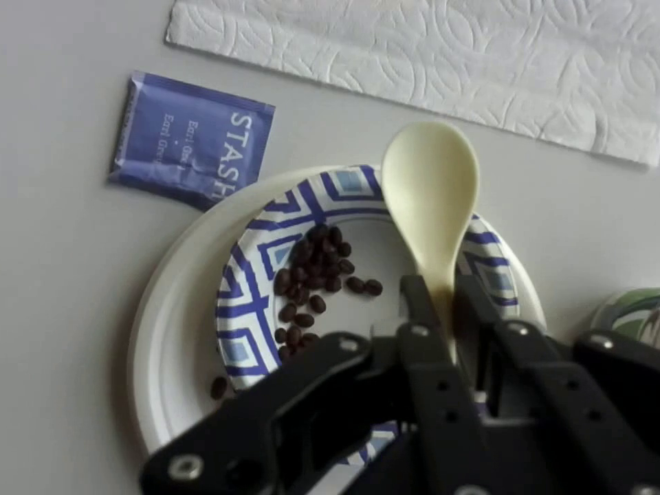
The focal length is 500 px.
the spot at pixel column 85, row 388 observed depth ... 28.6 cm
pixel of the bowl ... column 239, row 351
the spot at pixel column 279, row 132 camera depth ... 27.5 cm
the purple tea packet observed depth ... 27.3 cm
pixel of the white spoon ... column 434, row 181
